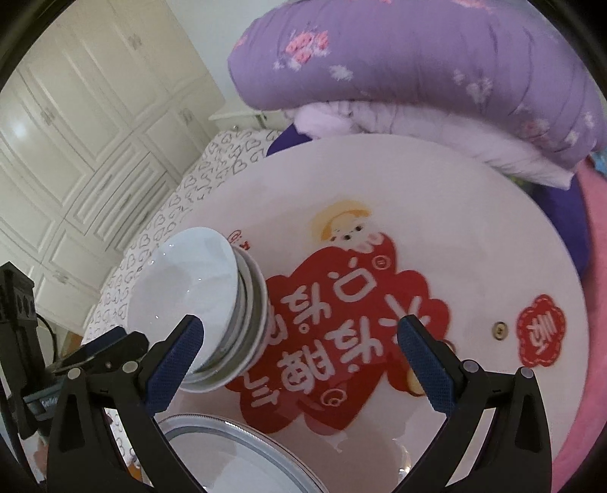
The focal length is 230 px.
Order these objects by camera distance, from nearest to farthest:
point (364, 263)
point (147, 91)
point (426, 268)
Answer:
point (426, 268)
point (364, 263)
point (147, 91)

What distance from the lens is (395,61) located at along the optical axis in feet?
0.941

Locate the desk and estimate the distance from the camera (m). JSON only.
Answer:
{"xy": [436, 212], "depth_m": 0.208}

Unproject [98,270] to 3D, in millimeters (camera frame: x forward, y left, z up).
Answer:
(1235, 1464, -154)

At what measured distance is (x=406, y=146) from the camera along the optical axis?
0.269 meters

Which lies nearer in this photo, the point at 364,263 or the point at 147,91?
the point at 364,263

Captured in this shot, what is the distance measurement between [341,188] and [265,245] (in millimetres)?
110

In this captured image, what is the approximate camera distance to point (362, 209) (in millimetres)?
242

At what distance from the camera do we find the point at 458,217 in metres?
0.196

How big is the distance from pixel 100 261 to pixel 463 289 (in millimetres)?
1907

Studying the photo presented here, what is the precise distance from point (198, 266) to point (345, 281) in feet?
0.424

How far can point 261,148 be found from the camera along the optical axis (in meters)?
1.065

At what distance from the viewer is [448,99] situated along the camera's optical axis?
30.3 centimetres

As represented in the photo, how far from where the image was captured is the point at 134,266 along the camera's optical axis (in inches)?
40.50

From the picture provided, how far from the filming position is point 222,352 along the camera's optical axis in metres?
0.133

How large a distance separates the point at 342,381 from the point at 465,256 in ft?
0.507

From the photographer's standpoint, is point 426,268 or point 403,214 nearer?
point 426,268

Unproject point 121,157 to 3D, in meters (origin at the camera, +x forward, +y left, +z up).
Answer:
(1.143, 1.185, 0.616)
